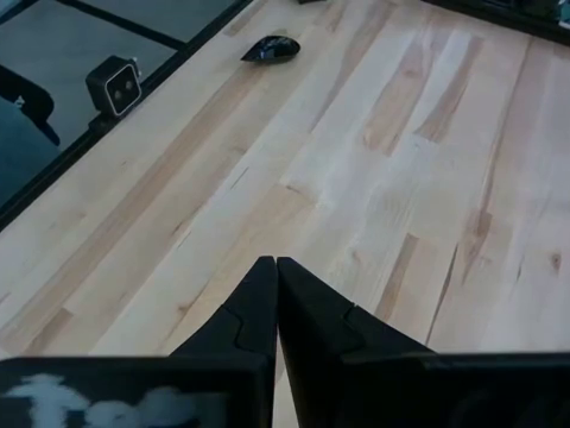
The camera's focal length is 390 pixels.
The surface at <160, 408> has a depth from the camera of 0.036 m.
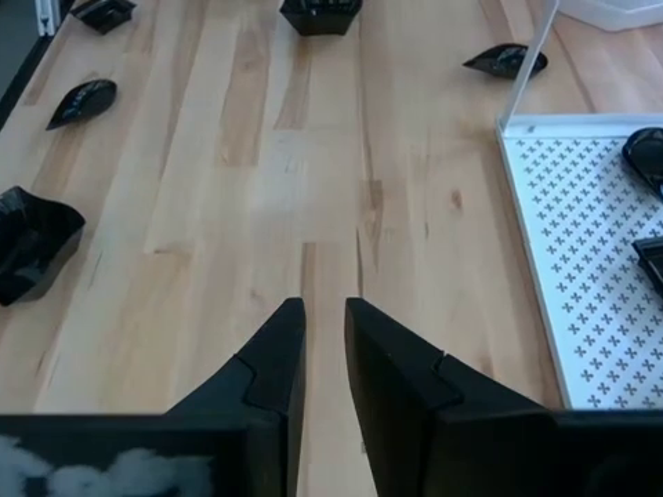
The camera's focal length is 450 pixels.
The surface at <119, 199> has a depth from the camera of 0.384 m.
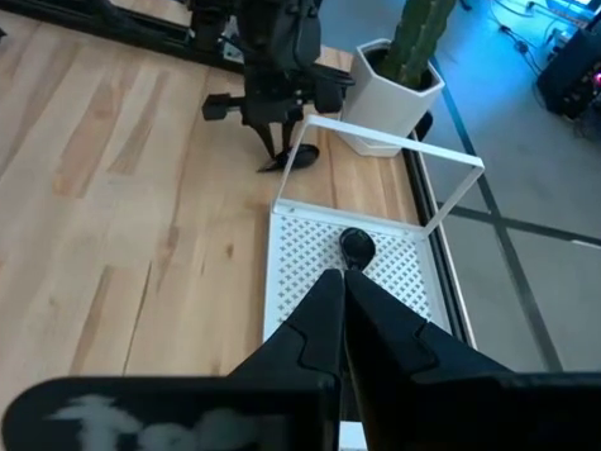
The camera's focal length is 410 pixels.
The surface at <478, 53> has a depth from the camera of 3.614 m.
